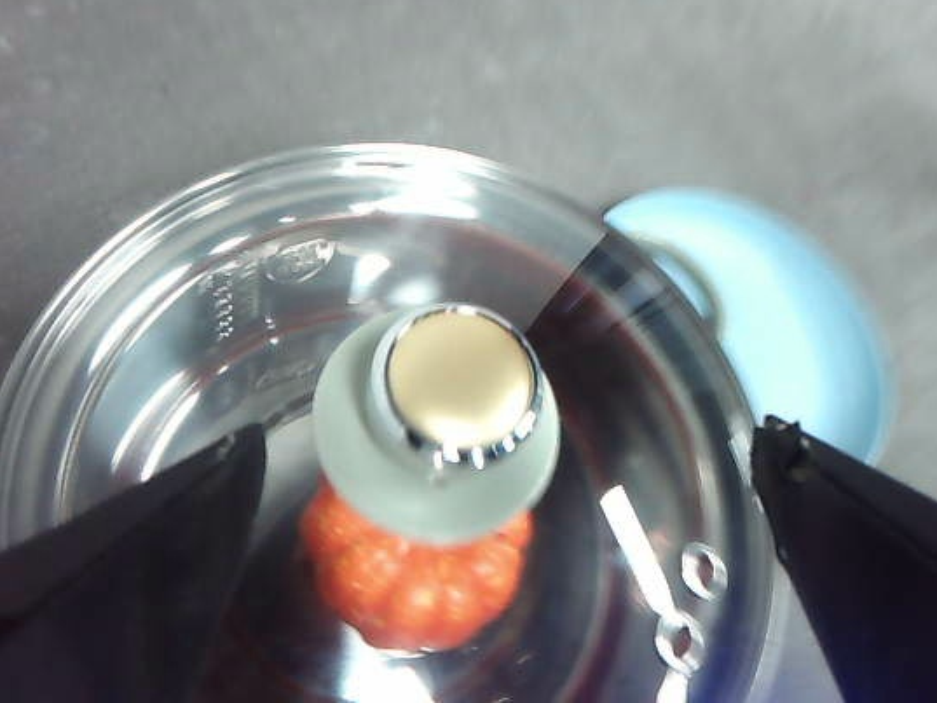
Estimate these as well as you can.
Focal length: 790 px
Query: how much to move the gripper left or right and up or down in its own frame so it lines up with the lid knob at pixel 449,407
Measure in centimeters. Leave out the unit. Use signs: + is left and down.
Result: [1.6, 2.7]
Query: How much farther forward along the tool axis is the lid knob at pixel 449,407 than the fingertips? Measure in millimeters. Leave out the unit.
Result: 62
